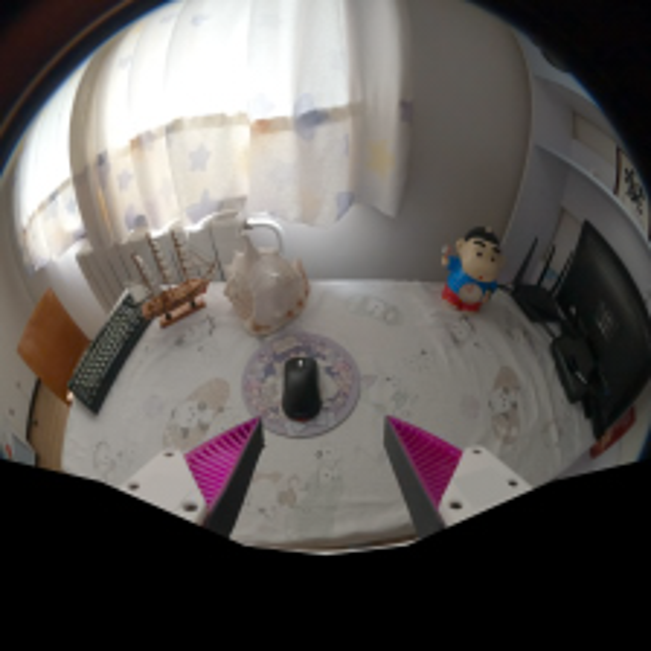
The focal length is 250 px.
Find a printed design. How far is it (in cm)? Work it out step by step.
Location: (338, 370)
Opposite edges: (242, 383), (358, 383)
Apparent size = 358 - 242 = 116 px
Actual size: about 22.1 cm
Distance from the camera = focal length * actual size / apparent size = 250 * 22.1 / 116 = 47.6 cm
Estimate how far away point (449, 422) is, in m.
0.415
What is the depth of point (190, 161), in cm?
51.7
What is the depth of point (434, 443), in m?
0.111
